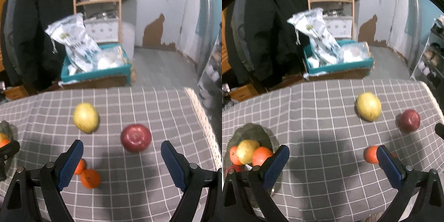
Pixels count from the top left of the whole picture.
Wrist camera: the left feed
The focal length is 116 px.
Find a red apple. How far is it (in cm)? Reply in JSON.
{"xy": [135, 137], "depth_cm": 24.7}
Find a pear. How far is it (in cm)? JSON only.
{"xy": [85, 117], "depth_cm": 27.6}
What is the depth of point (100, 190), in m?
0.214
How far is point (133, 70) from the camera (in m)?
0.561
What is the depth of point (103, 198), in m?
0.200
